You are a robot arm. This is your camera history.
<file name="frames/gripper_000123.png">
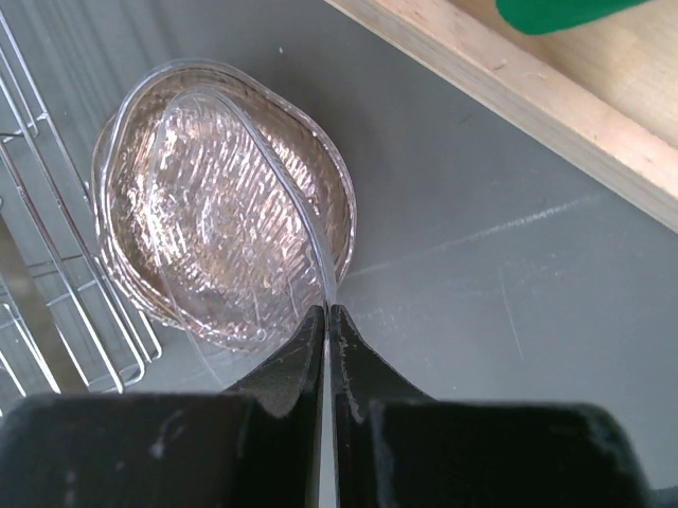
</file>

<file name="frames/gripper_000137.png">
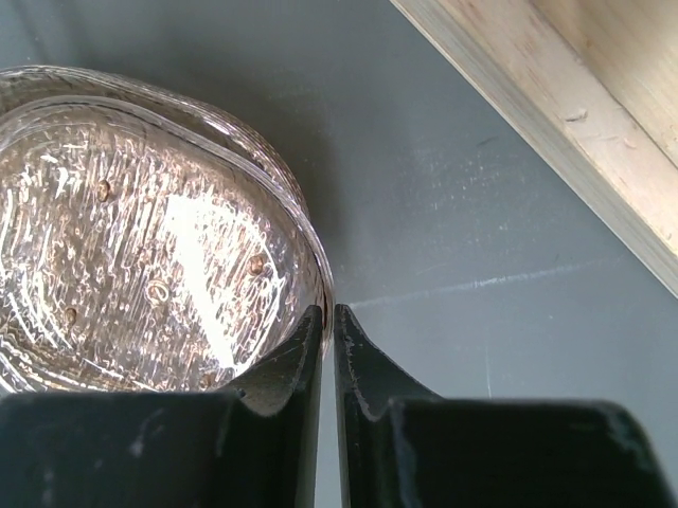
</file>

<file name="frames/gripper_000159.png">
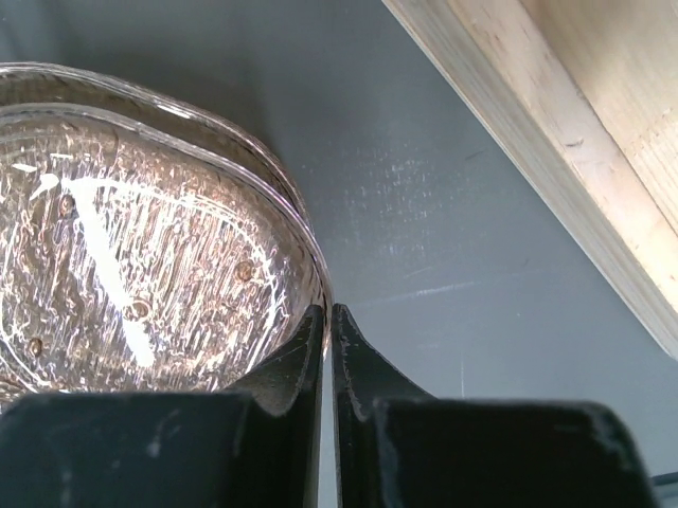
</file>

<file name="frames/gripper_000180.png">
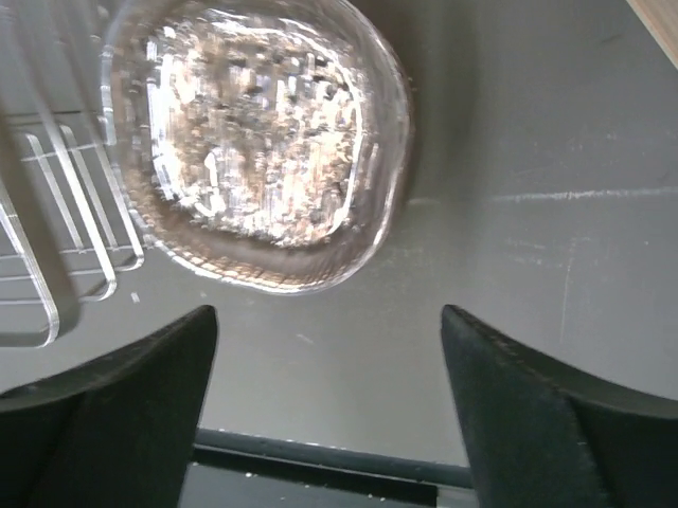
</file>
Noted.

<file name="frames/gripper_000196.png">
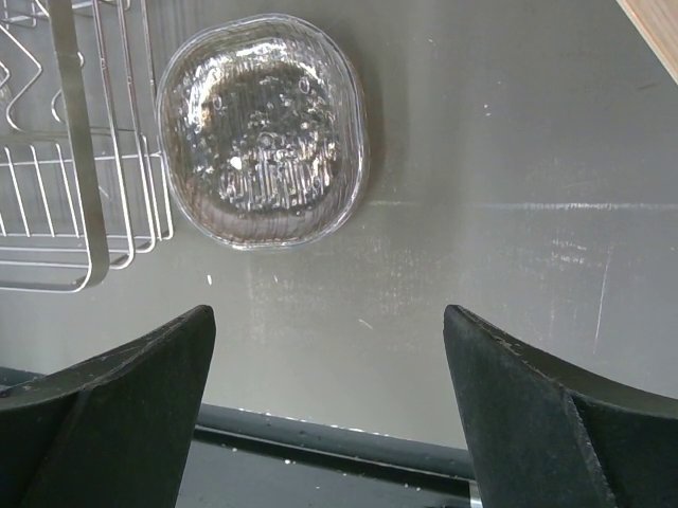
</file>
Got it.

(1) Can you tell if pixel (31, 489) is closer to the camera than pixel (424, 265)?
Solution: yes
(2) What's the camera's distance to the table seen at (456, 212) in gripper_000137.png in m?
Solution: 0.187 metres
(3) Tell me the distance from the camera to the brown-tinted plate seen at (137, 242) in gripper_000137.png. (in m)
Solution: 0.152 metres
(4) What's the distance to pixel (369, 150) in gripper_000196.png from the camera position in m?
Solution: 0.283 metres
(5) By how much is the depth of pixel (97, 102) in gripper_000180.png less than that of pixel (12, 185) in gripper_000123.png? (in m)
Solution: 0.053 metres
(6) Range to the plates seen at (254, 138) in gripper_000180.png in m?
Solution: 0.203 metres
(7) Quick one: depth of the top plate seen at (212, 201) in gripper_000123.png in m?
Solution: 0.205 metres
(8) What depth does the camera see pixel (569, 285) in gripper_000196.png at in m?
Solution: 0.261 metres
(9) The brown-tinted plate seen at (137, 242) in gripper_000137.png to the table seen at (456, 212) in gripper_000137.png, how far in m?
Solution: 0.133 metres
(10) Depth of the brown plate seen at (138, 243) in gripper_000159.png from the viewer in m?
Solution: 0.159 metres
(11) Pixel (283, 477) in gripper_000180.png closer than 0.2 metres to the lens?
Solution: no
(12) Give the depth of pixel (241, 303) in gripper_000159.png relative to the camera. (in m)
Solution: 0.169 metres
